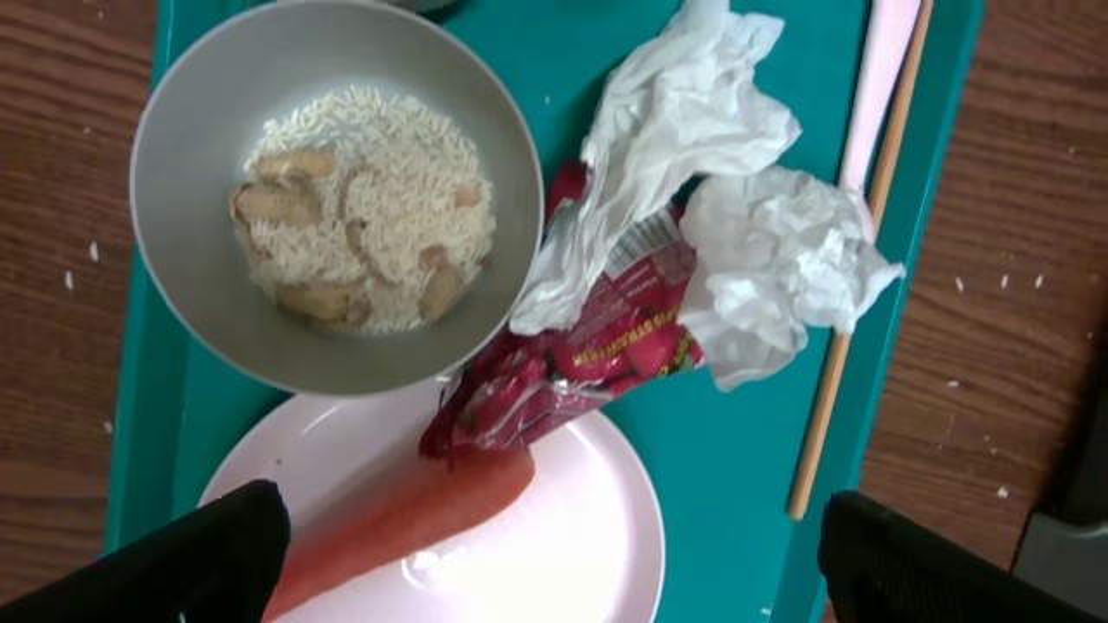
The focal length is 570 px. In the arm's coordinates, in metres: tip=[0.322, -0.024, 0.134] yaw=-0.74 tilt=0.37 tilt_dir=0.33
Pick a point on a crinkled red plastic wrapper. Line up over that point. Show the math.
Crinkled red plastic wrapper: at (537, 379)
Spot straight below the gripper: (502, 383)
Offset right in the picture ≈ 0.012 m
Offset up in the picture ≈ 0.000 m
Picture right, in the arm's axes = (cos(yaw), sin(yaw)) = (cos(-0.74), sin(-0.74)) = (0.738, -0.674)
Picture up, in the arm's axes = (-sin(yaw), cos(yaw)) = (0.674, 0.738)
Move = offset right * picture right + offset up * picture up = 0.012 * (0.738, -0.674) + 0.000 * (0.674, 0.738) = (0.009, -0.008) m
New position = tip + move = (0.322, -0.024) + (0.009, -0.008) = (0.331, -0.032) m
Length of the move = sqrt(0.009^2 + (-0.008)^2) = 0.012 m
Lined up to begin with (within 0.02 m)? 0.012 < 0.02, so yes
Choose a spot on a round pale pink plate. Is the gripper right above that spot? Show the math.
Round pale pink plate: at (560, 563)
Spot straight below the gripper: (502, 383)
Offset right in the picture ≈ 0.030 m
Offset up in the picture ≈ -0.096 m
Picture right, in the arm's axes = (cos(yaw), sin(yaw)) = (cos(-0.74), sin(-0.74)) = (0.738, -0.674)
Picture up, in the arm's axes = (-sin(yaw), cos(yaw)) = (0.674, 0.738)
Move = offset right * picture right + offset up * picture up = 0.030 * (0.738, -0.674) + (-0.096) * (0.674, 0.738) = (-0.043, -0.091) m
New position = tip + move = (0.322, -0.024) + (-0.043, -0.091) = (0.279, -0.115) m
Length of the move = sqrt((-0.043)^2 + (-0.091)^2) = 0.101 m
Lined up (within 0.02 m)? 0.101 >= 0.02, so no
